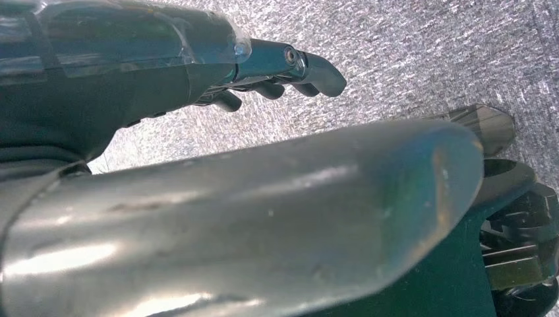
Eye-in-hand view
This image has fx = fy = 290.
Estimate depth: the point at [482, 56].

0.434 meters

Give me the range from the camera to the point at [520, 26].

0.405 meters

I'm wondering how far the point at [367, 82] is from the point at [507, 85].

0.213 meters

From the camera, how far is the point at [412, 36]?

0.479 meters

I'd like the distance from the camera to the point at [405, 105].

0.508 meters

Report the point-to-point distance between the point at [479, 45] and the point at [482, 56].

0.017 meters

So how far away from us is the point at [367, 82] in this picture?

0.535 meters

The point at [479, 45] is how far from the camera?

0.434 meters

